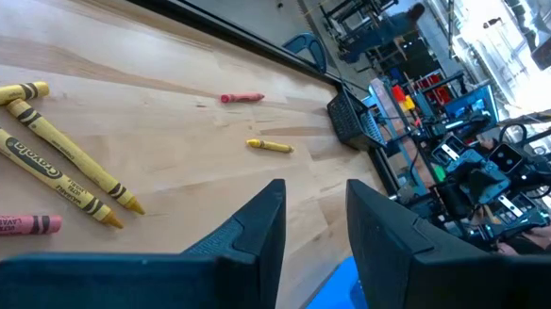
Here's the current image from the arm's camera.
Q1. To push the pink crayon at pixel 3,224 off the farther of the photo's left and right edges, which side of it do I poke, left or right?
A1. left

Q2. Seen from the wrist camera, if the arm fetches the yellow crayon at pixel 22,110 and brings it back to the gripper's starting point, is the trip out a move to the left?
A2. yes

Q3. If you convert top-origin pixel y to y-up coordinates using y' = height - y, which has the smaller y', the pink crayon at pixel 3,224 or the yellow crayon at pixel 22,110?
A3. the pink crayon

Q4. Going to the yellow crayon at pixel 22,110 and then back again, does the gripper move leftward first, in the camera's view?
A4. yes

